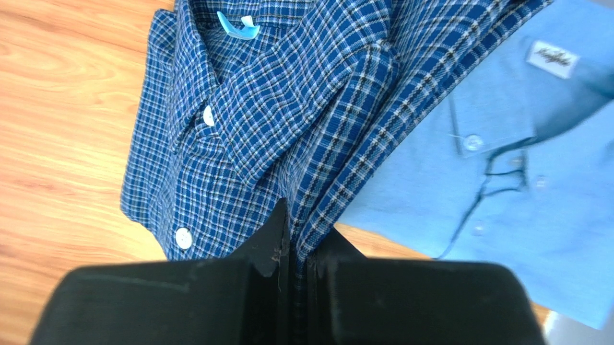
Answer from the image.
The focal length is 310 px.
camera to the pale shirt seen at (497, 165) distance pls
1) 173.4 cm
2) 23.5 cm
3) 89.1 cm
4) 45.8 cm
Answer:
2)
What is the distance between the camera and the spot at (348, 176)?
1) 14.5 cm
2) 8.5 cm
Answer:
2)
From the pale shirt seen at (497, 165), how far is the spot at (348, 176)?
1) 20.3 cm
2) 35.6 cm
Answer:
1)
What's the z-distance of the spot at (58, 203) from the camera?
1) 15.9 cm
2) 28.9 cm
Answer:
2)
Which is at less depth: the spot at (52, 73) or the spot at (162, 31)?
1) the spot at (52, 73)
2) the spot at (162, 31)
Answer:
2)
